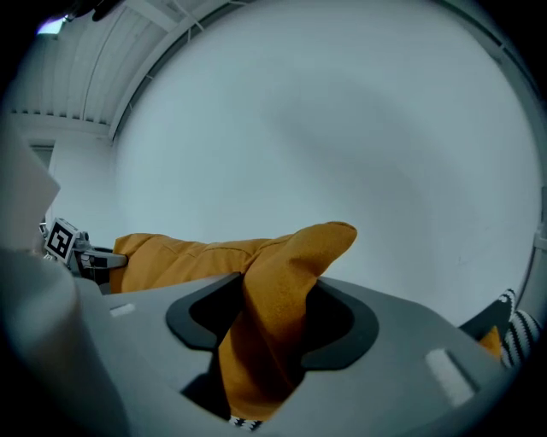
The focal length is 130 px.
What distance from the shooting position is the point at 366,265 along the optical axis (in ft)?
0.776

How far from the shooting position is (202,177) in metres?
0.371

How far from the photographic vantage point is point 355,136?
0.222m

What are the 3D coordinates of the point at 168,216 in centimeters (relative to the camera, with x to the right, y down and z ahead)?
(-44.6, -0.1, 46.1)

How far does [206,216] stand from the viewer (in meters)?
0.377

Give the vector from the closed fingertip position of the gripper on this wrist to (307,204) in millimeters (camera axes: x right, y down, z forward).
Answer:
(79, -79, 165)

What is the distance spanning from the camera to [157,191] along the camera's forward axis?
49.0cm

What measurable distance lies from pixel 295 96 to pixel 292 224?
1.049 ft

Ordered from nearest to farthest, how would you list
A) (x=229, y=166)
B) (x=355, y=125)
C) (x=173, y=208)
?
(x=355, y=125) → (x=229, y=166) → (x=173, y=208)

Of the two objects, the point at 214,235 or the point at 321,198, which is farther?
the point at 214,235

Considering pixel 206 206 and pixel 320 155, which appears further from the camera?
pixel 206 206

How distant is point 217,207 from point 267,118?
28.0cm

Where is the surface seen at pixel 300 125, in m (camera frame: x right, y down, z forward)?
(0.061, -0.212, 0.259)

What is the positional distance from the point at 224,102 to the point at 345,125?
1.233 ft

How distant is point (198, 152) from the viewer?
373mm

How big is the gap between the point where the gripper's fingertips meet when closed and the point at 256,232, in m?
0.216

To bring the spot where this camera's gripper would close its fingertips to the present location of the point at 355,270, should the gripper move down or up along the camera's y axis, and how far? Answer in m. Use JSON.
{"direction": "down", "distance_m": 0.067}

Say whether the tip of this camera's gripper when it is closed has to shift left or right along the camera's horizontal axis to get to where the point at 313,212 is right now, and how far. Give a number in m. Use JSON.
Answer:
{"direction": "right", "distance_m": 0.091}

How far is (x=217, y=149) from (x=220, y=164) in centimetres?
5.0

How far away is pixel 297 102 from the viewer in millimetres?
254

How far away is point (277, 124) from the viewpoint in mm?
277

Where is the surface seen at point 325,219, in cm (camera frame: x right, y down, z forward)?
(10.8, 0.7, 26.2)

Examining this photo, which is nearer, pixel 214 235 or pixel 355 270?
pixel 355 270

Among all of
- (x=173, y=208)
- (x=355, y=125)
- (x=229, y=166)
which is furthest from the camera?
(x=173, y=208)

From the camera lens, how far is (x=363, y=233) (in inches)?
9.27

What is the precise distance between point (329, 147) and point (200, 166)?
38.0cm

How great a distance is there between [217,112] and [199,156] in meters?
0.161
